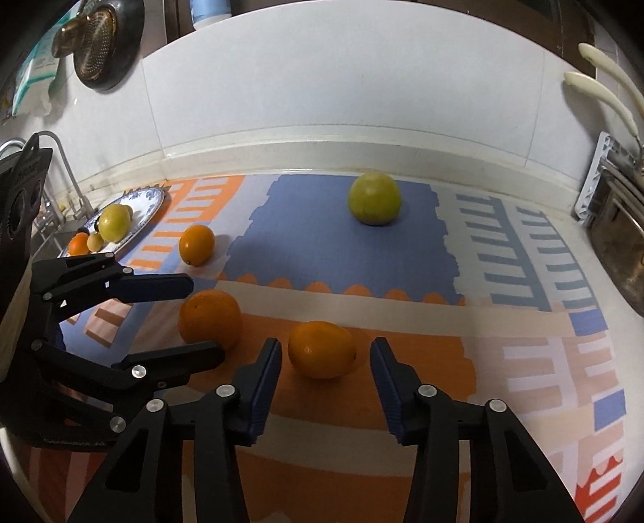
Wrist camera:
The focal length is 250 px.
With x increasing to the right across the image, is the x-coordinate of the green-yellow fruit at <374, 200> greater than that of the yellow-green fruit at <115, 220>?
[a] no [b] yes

b

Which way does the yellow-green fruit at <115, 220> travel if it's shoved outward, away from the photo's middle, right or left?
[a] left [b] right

a

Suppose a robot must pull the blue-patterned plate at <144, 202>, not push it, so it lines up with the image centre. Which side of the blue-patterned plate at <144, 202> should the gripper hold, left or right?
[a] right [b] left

a

